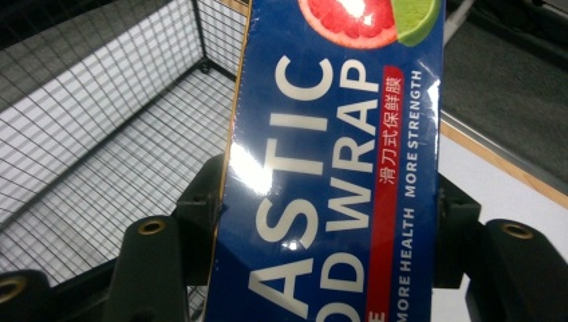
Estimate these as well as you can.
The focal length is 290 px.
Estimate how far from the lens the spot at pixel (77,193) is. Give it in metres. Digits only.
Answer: 0.301
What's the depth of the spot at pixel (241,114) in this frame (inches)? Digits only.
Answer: 2.4
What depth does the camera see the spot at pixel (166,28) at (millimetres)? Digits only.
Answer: 410
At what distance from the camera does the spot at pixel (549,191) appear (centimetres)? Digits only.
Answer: 36.5
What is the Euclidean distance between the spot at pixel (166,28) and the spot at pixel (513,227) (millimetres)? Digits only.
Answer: 455
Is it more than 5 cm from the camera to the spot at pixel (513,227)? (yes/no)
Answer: yes
